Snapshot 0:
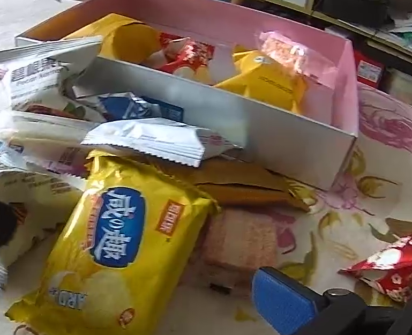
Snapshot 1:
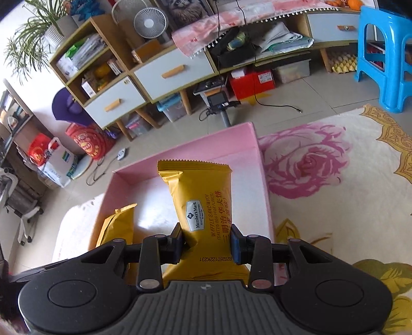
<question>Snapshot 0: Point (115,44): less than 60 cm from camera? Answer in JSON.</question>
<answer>{"value": true}</answer>
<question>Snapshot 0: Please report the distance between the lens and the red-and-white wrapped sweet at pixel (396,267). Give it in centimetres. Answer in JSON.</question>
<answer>{"value_cm": 18.6}</answer>
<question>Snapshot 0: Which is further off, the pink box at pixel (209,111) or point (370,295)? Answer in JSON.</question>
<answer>{"value": "pink box at pixel (209,111)"}</answer>
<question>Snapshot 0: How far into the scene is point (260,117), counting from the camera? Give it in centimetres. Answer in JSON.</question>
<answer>{"value_cm": 24.1}</answer>
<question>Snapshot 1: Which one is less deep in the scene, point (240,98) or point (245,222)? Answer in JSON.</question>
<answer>{"value": "point (245,222)"}</answer>
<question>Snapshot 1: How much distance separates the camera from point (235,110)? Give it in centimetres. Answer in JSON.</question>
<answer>{"value_cm": 90.6}</answer>
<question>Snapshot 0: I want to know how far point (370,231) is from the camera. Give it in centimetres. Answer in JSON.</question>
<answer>{"value_cm": 24.2}</answer>
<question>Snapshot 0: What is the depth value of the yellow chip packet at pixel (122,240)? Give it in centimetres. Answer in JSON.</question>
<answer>{"value_cm": 15.5}</answer>
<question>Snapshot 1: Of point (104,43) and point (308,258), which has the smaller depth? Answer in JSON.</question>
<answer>{"value": "point (308,258)"}</answer>
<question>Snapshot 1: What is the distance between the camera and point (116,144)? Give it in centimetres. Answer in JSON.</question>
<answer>{"value_cm": 125.3}</answer>
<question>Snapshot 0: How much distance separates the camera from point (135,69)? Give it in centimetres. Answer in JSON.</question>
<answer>{"value_cm": 24.7}</answer>
